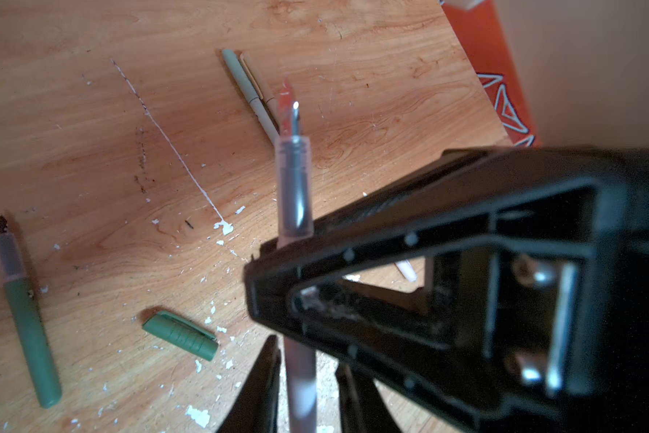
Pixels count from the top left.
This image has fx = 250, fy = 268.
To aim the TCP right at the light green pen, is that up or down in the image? up
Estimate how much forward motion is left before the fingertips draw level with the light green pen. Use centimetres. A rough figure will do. 23 cm
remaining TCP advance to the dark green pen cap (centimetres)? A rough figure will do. 7 cm
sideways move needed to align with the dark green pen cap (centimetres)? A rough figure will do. 10 cm to the left
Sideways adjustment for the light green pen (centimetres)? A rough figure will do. 6 cm to the left
